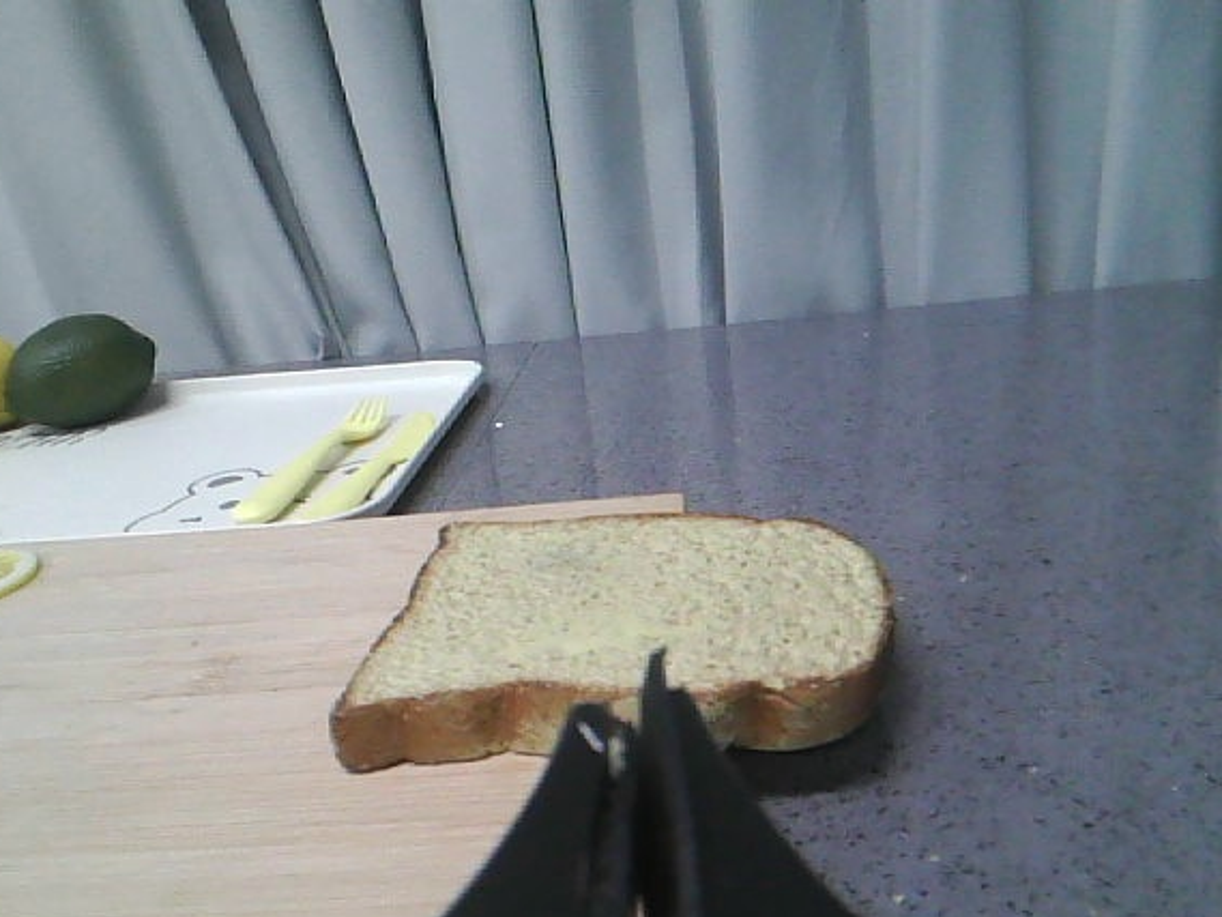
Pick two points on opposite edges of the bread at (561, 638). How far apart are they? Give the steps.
Actual size: about 14.0 cm
Edge pixels: (372, 648), (891, 622)
Size in pixels = sqrt((891 - 372)^2 + (648 - 622)^2) = 520 px
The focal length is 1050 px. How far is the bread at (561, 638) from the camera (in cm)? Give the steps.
Distance = focal length * actual size / size in pixels = 1050 * 14.0 / 520 = 28.3 cm
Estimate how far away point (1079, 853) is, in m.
0.236
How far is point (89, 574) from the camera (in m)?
0.406
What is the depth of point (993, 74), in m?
0.681
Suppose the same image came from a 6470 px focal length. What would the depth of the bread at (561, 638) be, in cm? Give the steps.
Distance = focal length * actual size / size in pixels = 6470 * 14.0 / 520 = 174.2 cm
